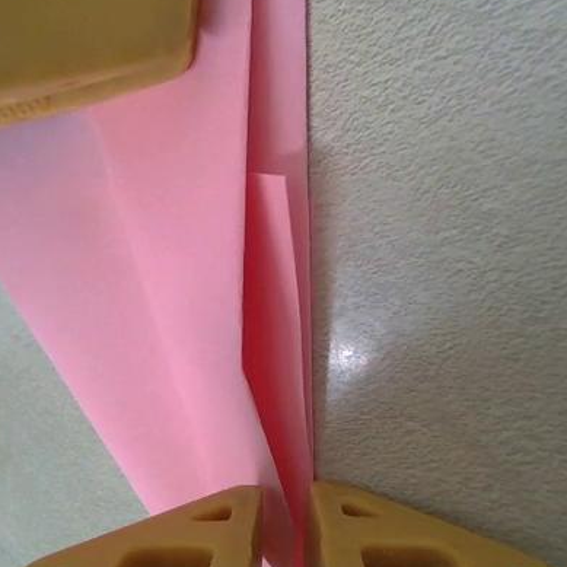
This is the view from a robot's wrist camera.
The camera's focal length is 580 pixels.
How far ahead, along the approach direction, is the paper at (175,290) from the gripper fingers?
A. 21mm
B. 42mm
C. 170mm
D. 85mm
A
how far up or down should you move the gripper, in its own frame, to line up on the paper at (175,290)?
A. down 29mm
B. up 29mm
B
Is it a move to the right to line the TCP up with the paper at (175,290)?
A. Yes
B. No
B
